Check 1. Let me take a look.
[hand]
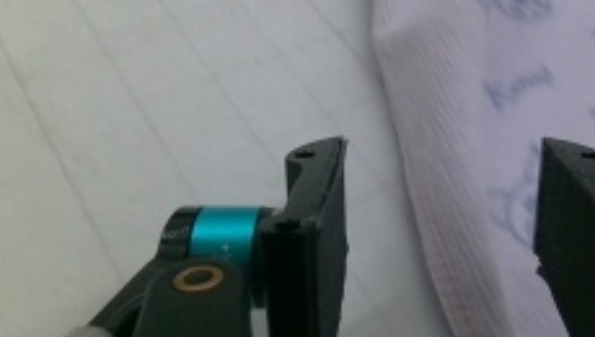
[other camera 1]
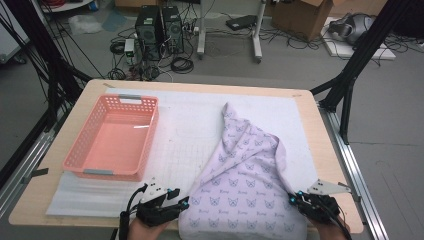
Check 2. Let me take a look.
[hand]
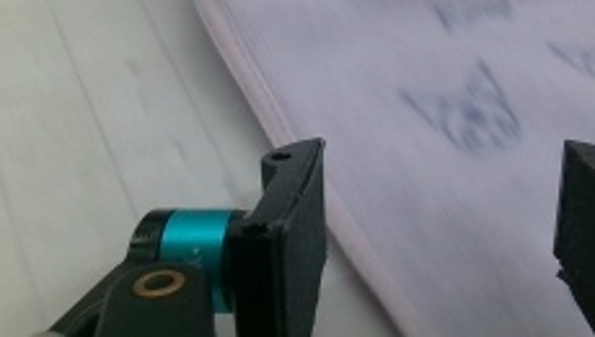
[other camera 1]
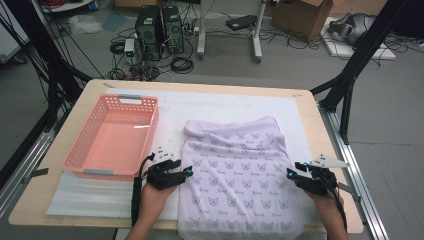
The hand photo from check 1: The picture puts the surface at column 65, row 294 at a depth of 11.5 cm.
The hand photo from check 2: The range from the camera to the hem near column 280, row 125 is 13.2 cm.
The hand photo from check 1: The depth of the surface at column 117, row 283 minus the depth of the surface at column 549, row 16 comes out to -6.7 cm.
